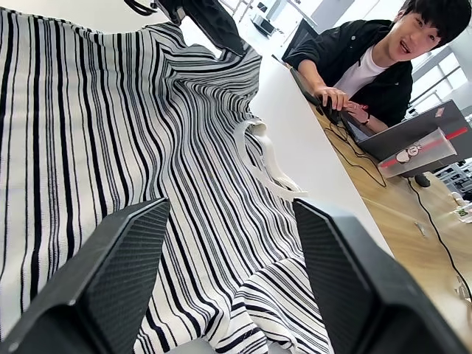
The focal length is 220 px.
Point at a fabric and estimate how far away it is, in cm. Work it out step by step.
Pixel: (361, 74)
Edge pixels: (352, 65), (369, 82)
Size in the image = √((369 - 352)² + (82 - 65)²) = 24 px
Real size ≈ 9.2 cm
Depth = focal length × real size / size in the image = 220 × 9.2 / 24 = 84.3 cm
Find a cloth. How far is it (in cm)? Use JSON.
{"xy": [338, 48], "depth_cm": 83.8}
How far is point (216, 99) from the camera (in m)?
0.31
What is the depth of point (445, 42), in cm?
67.3
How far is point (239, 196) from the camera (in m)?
0.24
